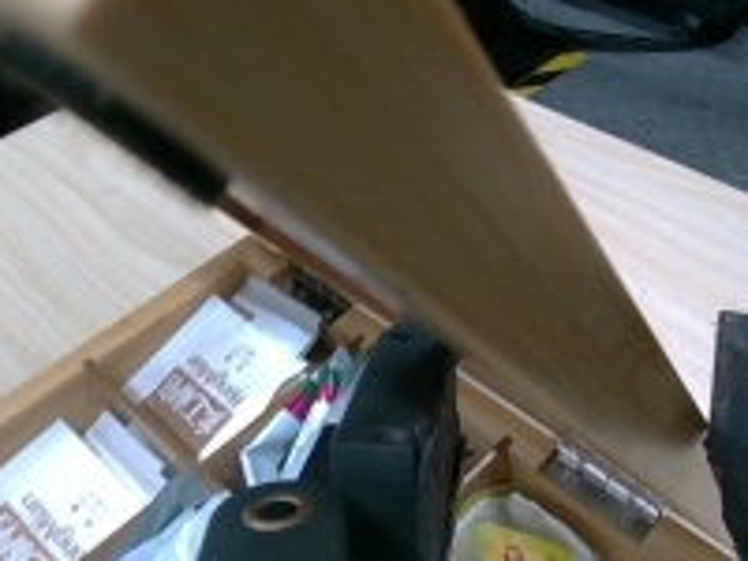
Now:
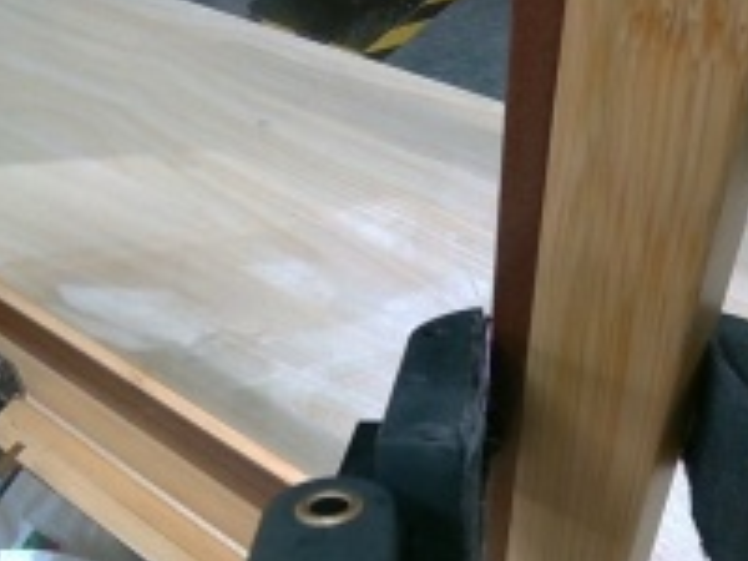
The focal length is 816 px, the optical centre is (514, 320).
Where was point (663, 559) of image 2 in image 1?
out of view
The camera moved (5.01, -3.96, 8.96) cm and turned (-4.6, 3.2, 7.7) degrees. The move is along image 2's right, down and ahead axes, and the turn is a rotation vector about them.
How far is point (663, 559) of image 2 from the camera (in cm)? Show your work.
Same point in image 1: out of view, so can't triangulate
Depth ≈ 24.1 cm
